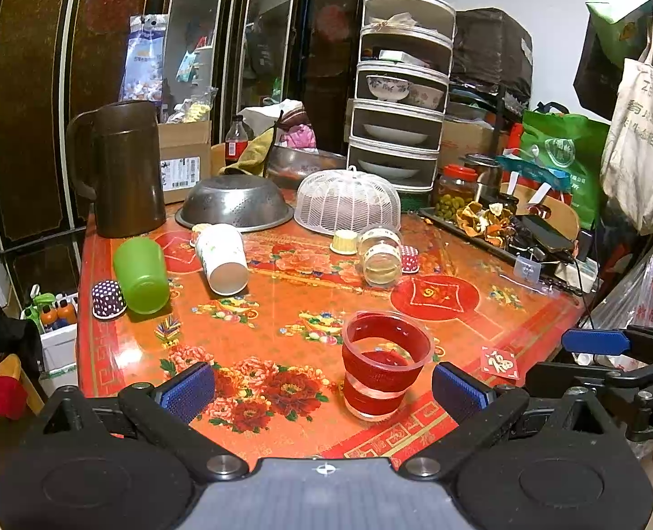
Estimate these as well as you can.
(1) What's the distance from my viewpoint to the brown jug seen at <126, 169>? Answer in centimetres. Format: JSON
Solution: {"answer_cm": 51.5}
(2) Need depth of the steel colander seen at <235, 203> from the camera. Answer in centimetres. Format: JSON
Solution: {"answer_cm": 60.9}
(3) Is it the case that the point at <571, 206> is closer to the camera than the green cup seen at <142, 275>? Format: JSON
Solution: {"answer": false}
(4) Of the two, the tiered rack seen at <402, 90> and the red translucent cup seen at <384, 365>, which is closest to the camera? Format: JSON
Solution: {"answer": "red translucent cup"}
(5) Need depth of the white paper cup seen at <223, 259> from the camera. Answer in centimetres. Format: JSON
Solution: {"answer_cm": 38.7}
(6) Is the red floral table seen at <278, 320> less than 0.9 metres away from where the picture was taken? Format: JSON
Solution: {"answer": true}
